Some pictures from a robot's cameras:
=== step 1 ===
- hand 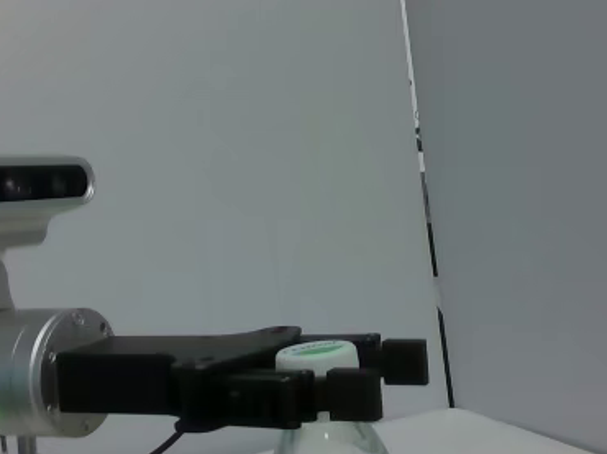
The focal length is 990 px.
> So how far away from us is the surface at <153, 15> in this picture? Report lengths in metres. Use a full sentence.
In this image, the depth of the surface at <153, 15> is roughly 0.860 meters.
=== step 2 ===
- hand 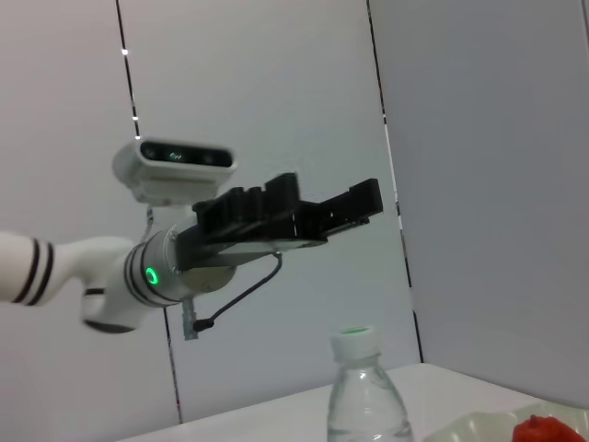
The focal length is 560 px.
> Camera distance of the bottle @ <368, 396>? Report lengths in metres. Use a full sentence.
The camera sees the bottle @ <368, 396> at a depth of 0.383 meters.
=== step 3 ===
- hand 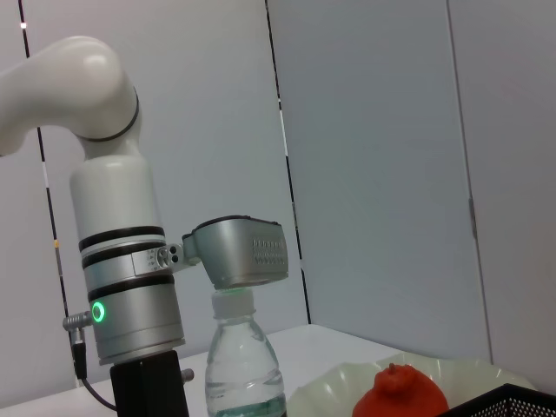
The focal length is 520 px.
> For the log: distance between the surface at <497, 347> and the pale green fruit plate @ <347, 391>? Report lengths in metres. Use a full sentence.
distance from the surface at <497, 347> to the pale green fruit plate @ <347, 391> is roughly 0.207 meters
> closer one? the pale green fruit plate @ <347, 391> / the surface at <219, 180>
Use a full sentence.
Of the pale green fruit plate @ <347, 391> and the surface at <219, 180>, the one in front from the camera's view is the pale green fruit plate @ <347, 391>.
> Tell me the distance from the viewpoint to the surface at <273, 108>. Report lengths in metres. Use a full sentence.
The range from the camera to the surface at <273, 108> is 0.968 meters.
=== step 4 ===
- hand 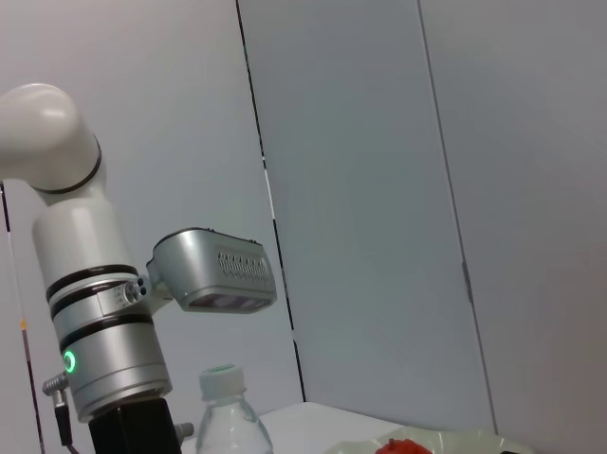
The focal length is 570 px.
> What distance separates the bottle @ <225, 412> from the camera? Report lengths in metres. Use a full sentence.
The bottle @ <225, 412> appears at a camera distance of 0.414 meters.
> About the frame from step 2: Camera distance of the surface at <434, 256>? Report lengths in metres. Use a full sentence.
By my estimate, the surface at <434, 256> is 0.879 meters from the camera.
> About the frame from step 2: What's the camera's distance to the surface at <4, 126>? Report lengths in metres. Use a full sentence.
The photo places the surface at <4, 126> at a depth of 0.788 meters.
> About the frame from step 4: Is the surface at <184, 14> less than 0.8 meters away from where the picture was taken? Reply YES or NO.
NO.
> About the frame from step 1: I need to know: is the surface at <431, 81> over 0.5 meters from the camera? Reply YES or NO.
YES.
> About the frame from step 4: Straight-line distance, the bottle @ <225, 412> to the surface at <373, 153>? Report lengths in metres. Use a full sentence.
The surface at <373, 153> lies at a distance from the bottle @ <225, 412> of about 0.451 meters.
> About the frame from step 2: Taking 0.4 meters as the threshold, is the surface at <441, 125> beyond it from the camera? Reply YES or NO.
YES.
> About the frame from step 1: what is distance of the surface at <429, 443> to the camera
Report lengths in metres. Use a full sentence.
The surface at <429, 443> appears at a camera distance of 0.853 meters.
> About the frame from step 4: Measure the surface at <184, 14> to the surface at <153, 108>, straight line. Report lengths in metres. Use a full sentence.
The straight-line distance between the surface at <184, 14> and the surface at <153, 108> is 0.177 meters.
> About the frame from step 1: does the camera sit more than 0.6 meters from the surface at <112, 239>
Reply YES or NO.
YES.
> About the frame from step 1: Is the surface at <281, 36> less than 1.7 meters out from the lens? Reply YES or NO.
YES.
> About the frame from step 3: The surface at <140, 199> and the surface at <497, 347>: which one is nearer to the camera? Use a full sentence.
The nearer to the camera, of the surface at <140, 199> and the surface at <497, 347>, is the surface at <140, 199>.
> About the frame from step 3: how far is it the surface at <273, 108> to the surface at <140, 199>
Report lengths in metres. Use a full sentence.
The surface at <273, 108> and the surface at <140, 199> are 0.639 meters apart.
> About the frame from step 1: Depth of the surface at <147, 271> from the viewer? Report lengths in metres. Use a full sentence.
Relative to the camera, the surface at <147, 271> sits at a depth of 0.863 meters.
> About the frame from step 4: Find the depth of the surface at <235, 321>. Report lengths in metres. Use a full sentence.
In camera coordinates, the surface at <235, 321> has a depth of 0.953 meters.
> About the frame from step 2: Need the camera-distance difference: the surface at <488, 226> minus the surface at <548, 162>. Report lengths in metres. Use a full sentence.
The difference in camera distance, the surface at <488, 226> minus the surface at <548, 162>, is 0.109 meters.
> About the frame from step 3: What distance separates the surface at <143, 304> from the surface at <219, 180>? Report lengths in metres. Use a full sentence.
In the real scene, the surface at <143, 304> and the surface at <219, 180> are separated by 0.596 meters, point to point.
